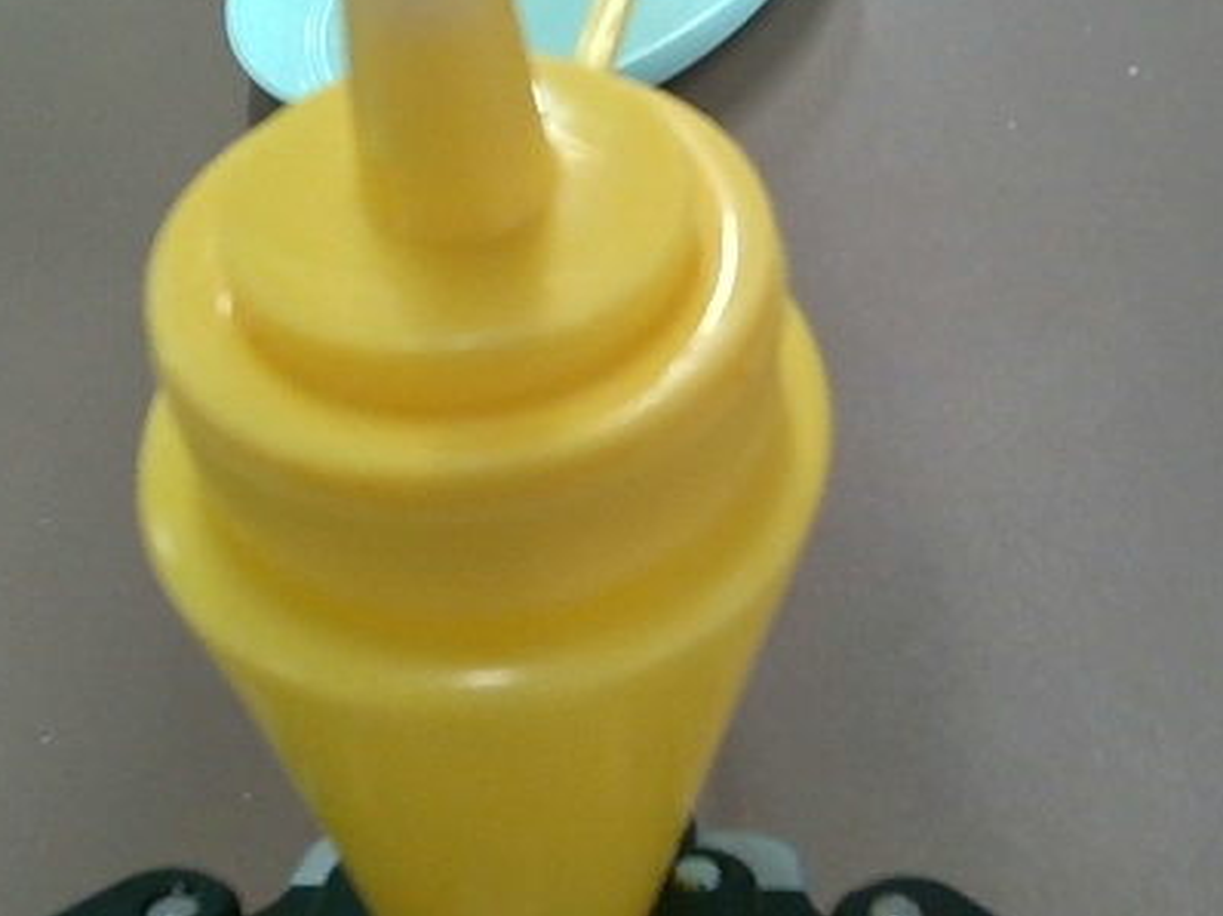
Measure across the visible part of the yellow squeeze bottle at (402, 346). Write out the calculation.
Actual span ≈ 4.1 cm
Opposite edges: (150, 276), (824, 465)
Apparent span = √((824 - 150)² + (465 - 276)²) = 700 px
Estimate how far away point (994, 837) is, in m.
0.201
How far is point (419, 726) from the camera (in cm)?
6.6
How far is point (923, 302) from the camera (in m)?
0.271
